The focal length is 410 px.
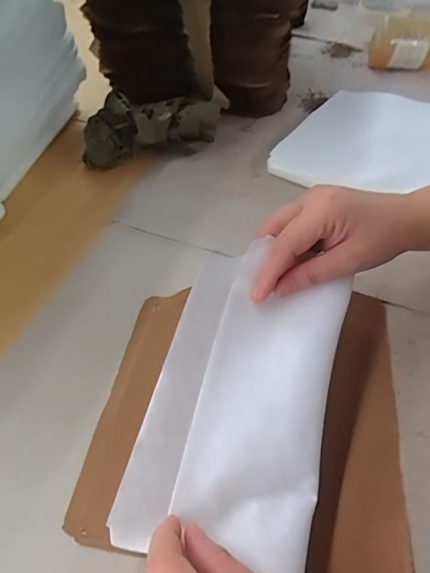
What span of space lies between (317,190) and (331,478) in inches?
7.95

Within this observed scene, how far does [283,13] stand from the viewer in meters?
0.46

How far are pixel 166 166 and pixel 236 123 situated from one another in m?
0.13

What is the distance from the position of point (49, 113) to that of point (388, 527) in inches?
21.30

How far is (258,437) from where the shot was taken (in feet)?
0.85

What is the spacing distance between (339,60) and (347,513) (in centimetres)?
68.3

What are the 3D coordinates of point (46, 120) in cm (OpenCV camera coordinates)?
(-20.3, -19.9, 50.1)

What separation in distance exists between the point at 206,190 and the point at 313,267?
0.732 feet

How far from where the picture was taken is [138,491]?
0.24 m

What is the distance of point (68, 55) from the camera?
1.654ft

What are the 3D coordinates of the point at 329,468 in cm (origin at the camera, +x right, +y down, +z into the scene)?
(8.1, 13.0, 28.4)

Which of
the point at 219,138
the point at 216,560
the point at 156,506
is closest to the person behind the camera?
the point at 216,560

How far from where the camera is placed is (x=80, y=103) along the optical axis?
54.6cm

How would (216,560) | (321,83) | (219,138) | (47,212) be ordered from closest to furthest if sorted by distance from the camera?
(216,560)
(47,212)
(219,138)
(321,83)

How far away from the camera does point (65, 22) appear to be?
1.613ft

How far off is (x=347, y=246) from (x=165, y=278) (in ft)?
0.58

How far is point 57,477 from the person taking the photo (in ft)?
0.94

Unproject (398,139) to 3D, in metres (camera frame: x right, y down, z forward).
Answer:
(0.230, -0.183, 0.538)

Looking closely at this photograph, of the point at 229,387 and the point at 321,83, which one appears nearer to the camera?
the point at 229,387

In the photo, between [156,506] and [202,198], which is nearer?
[156,506]

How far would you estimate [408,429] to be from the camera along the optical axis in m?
0.30

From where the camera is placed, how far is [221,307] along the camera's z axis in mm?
291
